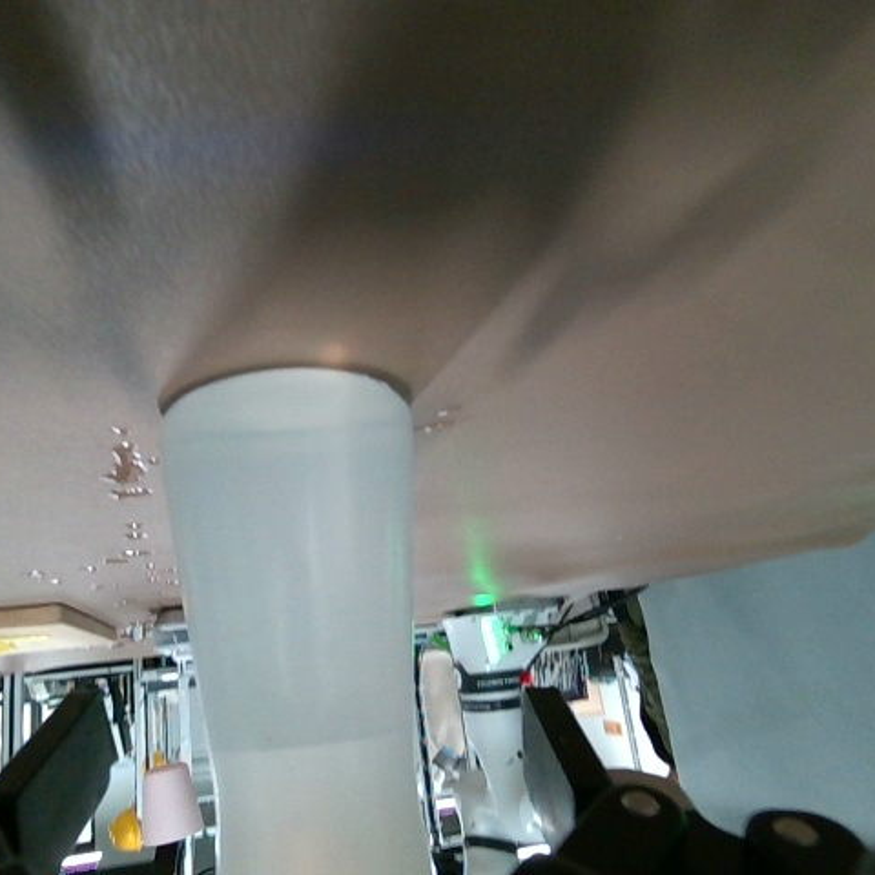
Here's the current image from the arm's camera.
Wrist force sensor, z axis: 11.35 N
Please state the horizontal and vertical adjustment that aligns the gripper's axis with the bottle located at (296,602).
To line the gripper up with the bottle located at (296,602), it should move 0.006 m to the left and 0.019 m up.

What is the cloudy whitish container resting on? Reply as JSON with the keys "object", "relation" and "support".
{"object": "cloudy whitish container", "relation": "on", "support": "tabletop"}

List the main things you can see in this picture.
A cloudy whitish container, a pale tabletop with droplets, dark gripper fingers, a white robot arm with a green light, and a pink and a yellow object hanging in the background.

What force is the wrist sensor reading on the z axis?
11.35 N

How far does the hand have to reach forward to get level with the bottle located at (296,602)?
In the pointing direction, the distance still to close between the jaws and the bottle located at (296,602) is 0.011 m.

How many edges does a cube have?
A cube has 12 edges.

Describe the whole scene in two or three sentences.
The view appears upside down, with a pale tabletop filling the upper part of the picture and a cloudy, whitish container standing on it between dark gripper fingers. Small clear droplets are scattered on the table. Behind it are a white robot arm with a green light, a cluttered room and a plain grey-blue surface on the right.

